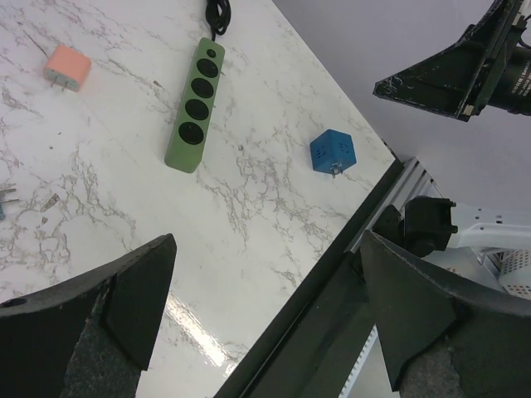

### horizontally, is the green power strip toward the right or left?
left

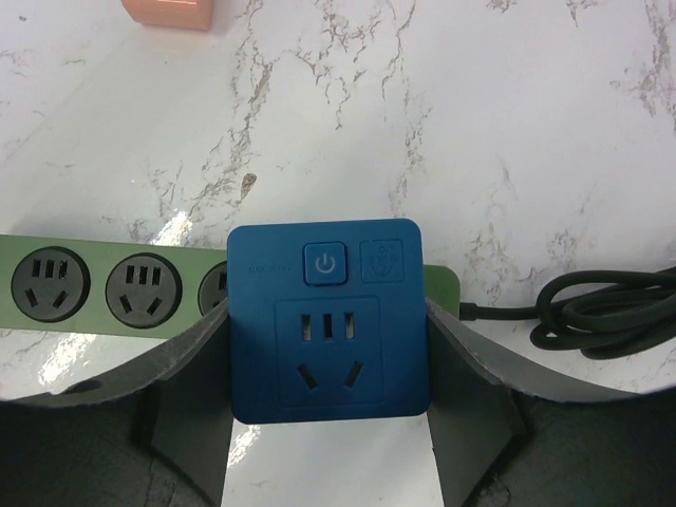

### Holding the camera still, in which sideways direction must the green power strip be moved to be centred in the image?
right

